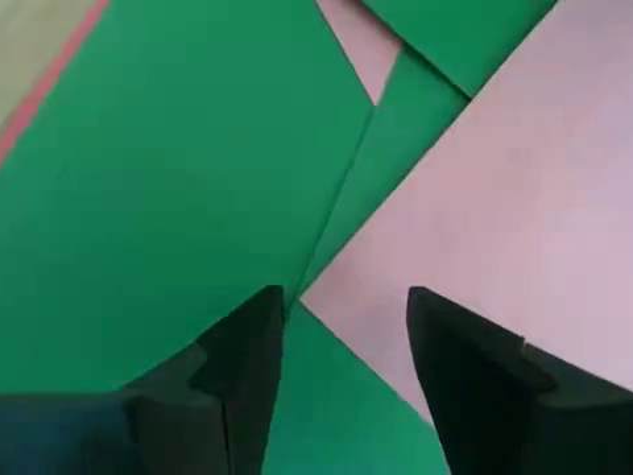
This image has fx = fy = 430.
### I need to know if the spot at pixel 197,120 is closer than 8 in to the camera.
yes

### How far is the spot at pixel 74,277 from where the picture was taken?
95 mm

